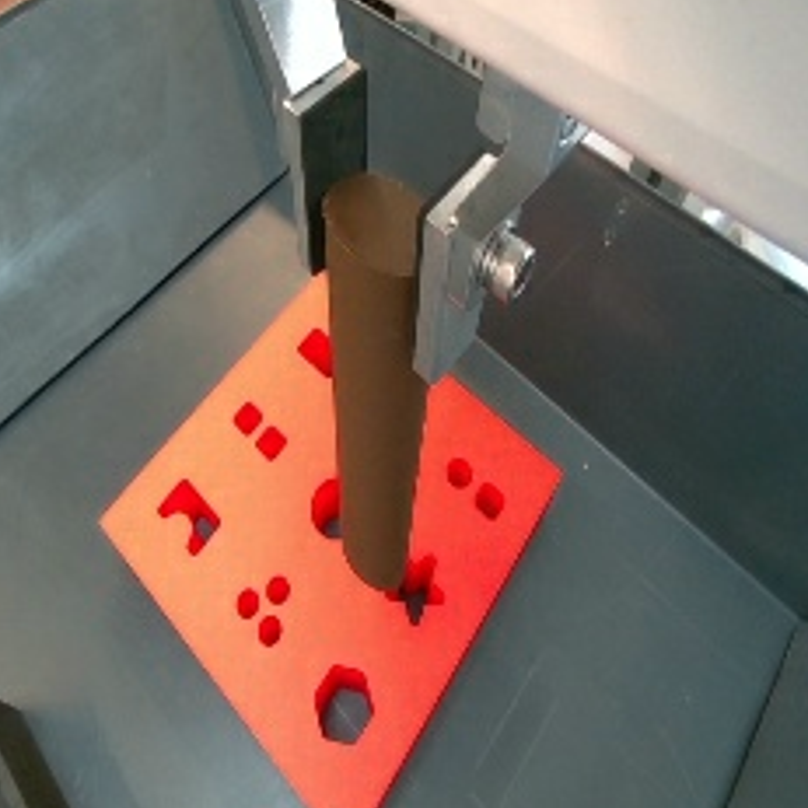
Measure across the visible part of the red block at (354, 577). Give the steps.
Real size ≈ 22.8 cm
Endpoints: (180, 430), (458, 665)
Apparent size = √((458 - 180)² + (665 - 430)²) = 364 px
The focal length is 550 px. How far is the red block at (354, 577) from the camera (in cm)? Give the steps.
Depth = focal length · real size / apparent size = 550 · 22.8 / 364 = 34.5 cm
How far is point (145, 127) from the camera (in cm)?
51.6
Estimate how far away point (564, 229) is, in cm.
40.3
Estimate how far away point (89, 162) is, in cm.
49.4
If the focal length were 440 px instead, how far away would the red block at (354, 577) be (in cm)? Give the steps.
Depth = focal length · real size / apparent size = 440 · 22.8 / 364 = 27.6 cm
